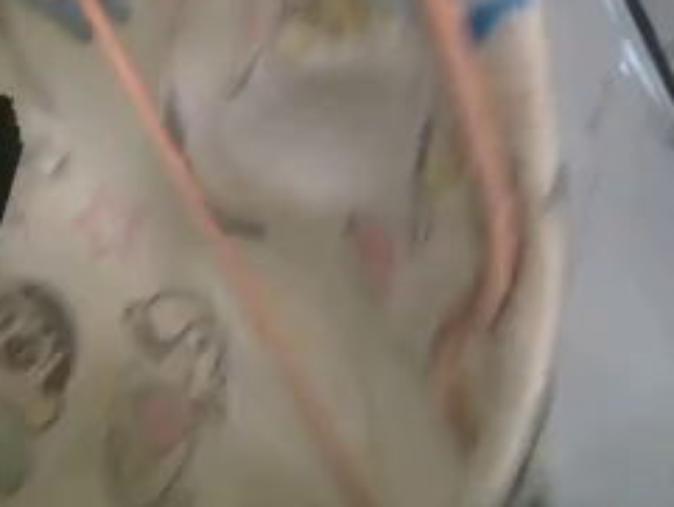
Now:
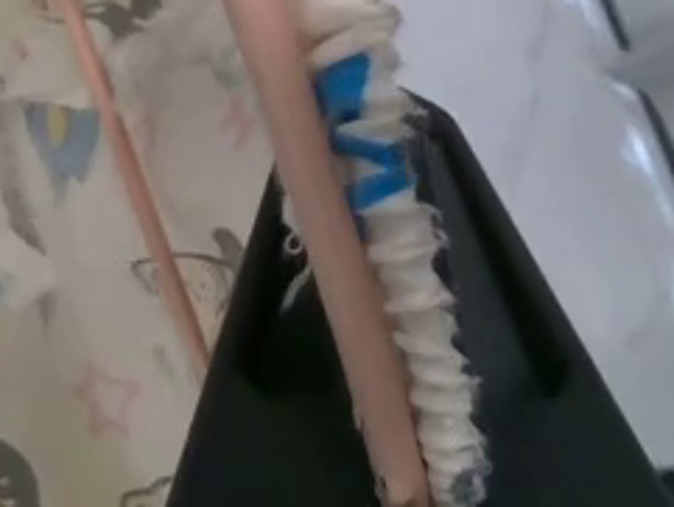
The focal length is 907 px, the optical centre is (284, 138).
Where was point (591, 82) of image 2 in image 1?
[652, 152]
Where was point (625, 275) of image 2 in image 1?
out of view
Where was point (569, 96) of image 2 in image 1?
[631, 167]
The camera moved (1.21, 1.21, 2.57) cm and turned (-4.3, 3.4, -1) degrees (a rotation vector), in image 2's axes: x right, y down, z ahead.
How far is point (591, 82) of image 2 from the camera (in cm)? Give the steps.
Match in image 1: (652, 152)
Lens distortion: small
With the camera's turn undone = (652, 152) rotated by (4.3, -3.4, 1) degrees = (591, 90)
Disparity in y = 90 − 82 = 8 px, too small to triangulate
Estimated depth ≈ 152.1 cm
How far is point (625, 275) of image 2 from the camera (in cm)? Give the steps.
Match in image 1: out of view, so can't triangulate
Estimated depth ≈ 143.2 cm
